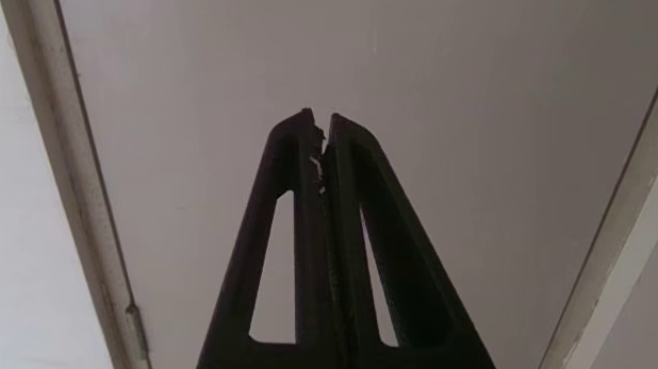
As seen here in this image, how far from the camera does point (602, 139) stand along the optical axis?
0.662 metres

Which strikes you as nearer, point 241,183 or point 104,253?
point 241,183

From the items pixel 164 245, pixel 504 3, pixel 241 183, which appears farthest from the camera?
pixel 164 245

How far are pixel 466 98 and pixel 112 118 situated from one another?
12.69 inches

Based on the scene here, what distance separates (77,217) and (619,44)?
53.4 centimetres

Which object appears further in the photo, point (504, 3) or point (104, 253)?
point (104, 253)

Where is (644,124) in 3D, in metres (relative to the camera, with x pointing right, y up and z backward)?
(0.282, 0.054, -0.654)

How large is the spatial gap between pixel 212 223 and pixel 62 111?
197 millimetres

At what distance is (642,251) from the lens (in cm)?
72.9

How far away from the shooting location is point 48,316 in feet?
2.627

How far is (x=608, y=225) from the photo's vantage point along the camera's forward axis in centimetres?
74.3

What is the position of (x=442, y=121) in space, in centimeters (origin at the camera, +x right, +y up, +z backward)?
(10.2, 5.7, -64.3)

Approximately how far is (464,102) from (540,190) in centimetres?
13.8

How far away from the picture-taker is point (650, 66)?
60.7cm

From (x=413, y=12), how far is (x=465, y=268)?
1.079ft

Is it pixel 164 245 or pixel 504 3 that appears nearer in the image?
pixel 504 3

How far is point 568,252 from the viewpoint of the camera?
76.7 cm

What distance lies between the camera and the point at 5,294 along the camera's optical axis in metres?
0.772

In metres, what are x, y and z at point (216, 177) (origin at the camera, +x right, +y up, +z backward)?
(-0.111, 0.008, -0.688)

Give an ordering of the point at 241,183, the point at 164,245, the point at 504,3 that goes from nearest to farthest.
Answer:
1. the point at 504,3
2. the point at 241,183
3. the point at 164,245

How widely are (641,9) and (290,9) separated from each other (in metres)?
0.276

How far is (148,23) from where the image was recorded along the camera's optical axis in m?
0.567

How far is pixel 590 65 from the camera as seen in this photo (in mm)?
606
